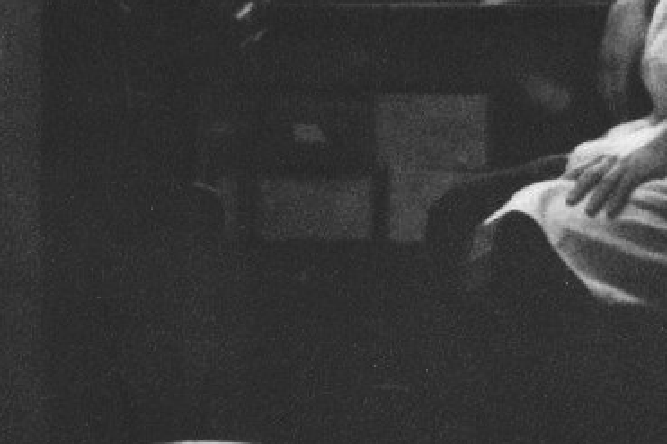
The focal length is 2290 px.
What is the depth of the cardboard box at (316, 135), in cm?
544.1
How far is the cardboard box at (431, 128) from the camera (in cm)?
542.6
